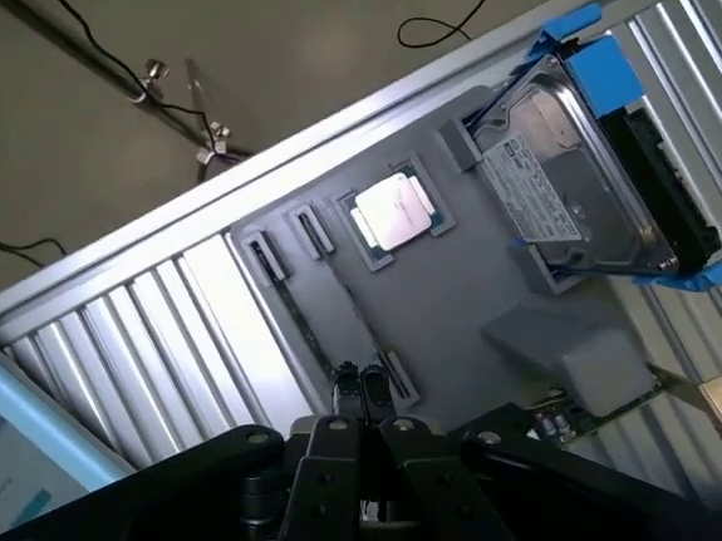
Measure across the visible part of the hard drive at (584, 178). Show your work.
Physical size: about 9.8 cm
Opposite edges: (523, 76), (640, 272)
Apparent size = sqrt((640 - 523)^2 + (272 - 76)^2) = 228 px
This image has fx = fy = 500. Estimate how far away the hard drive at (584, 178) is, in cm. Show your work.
Depth = focal length * physical size / apparent size = 500 * 9.8 / 228 = 21.5 cm
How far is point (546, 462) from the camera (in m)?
0.093
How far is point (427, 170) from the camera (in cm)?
33.3
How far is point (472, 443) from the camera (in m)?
0.102
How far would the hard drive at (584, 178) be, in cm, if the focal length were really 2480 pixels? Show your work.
Depth = focal length * physical size / apparent size = 2480 * 9.8 / 228 = 106.6 cm
